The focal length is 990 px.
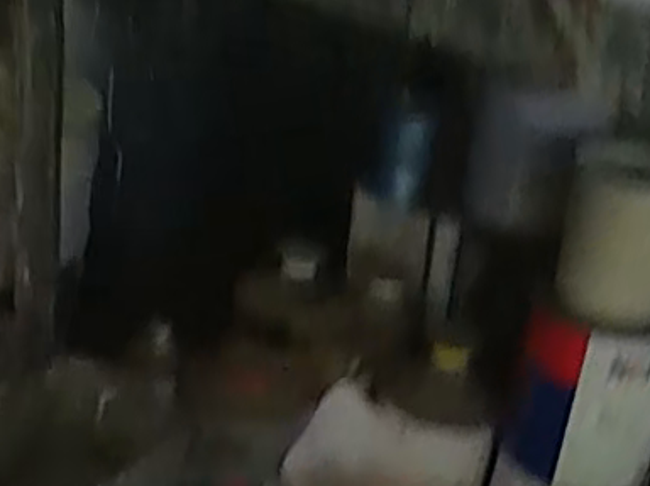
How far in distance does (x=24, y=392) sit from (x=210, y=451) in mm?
126

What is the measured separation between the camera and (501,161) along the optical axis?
74.6cm

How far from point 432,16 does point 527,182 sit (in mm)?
309

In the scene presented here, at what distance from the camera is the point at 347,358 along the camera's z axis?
0.75 meters

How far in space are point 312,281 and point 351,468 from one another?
17.9cm

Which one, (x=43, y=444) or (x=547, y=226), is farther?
(x=547, y=226)

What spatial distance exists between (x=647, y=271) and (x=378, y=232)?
259 mm

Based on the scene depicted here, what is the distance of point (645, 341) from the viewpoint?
25.16 inches

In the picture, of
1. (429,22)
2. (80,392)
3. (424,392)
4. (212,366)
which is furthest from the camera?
(424,392)

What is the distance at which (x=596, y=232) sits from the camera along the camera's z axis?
2.150 ft

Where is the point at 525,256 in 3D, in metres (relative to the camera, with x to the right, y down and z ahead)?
(0.154, 0.010, 0.758)

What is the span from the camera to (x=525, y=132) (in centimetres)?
72.4

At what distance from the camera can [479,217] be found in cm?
77.3

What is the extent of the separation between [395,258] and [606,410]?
0.26m

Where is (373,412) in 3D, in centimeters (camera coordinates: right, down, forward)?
(3.6, 12.6, 73.7)

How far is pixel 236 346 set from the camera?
763mm

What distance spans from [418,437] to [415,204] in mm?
188

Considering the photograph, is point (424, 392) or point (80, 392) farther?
point (424, 392)

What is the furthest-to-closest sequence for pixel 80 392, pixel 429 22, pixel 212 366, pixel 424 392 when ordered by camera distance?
pixel 424 392 > pixel 212 366 > pixel 80 392 > pixel 429 22

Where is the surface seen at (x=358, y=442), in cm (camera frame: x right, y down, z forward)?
(2.4, 14.6, 72.0)

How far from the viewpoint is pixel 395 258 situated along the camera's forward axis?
847 millimetres

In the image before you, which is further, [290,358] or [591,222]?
[290,358]

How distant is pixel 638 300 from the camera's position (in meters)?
0.64
